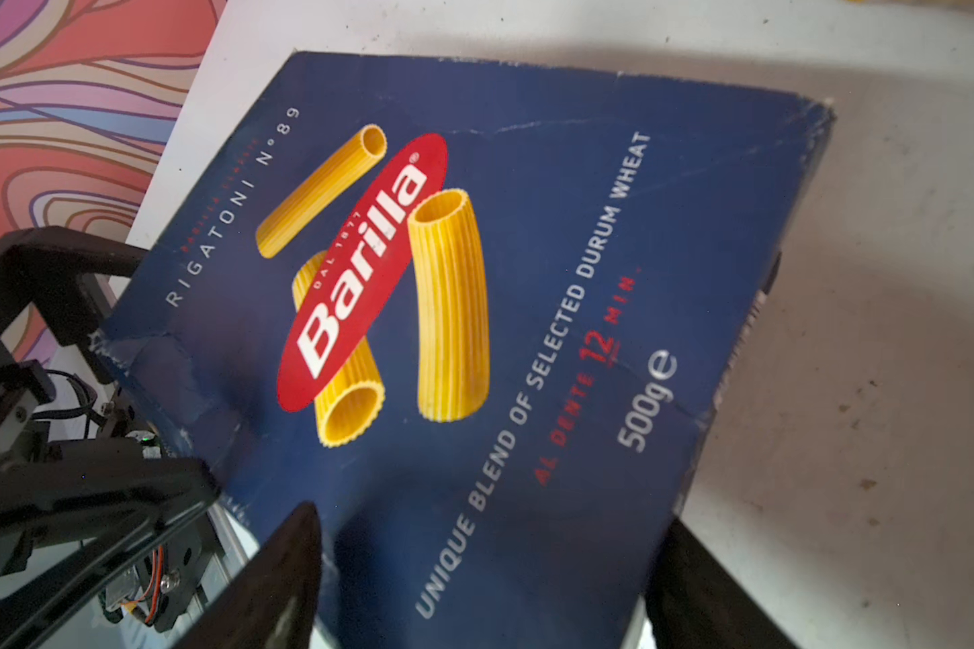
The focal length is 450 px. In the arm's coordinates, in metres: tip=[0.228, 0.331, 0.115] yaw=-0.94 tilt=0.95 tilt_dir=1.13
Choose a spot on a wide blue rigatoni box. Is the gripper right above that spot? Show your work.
Wide blue rigatoni box: at (426, 323)
Going straight down, the gripper lands at: (465, 524)
Offset right in the picture: about -0.009 m
Offset up in the picture: about 0.040 m
Picture right, in the arm's axes = (cos(yaw), sin(yaw)) = (cos(-0.94), sin(-0.94)) = (0.590, -0.808)
Picture up, in the arm's axes = (-sin(yaw), cos(yaw)) = (0.808, 0.590)
Move = offset right * picture right + offset up * picture up = -0.009 * (0.590, -0.808) + 0.040 * (0.808, 0.590) = (0.027, 0.031) m
Target = tip + move = (0.228, 0.331) + (0.027, 0.031) = (0.255, 0.362) m
Length of the move = sqrt(0.027^2 + 0.031^2) = 0.041 m
Lined up (within 0.02 m)? 0.041 >= 0.02, so no
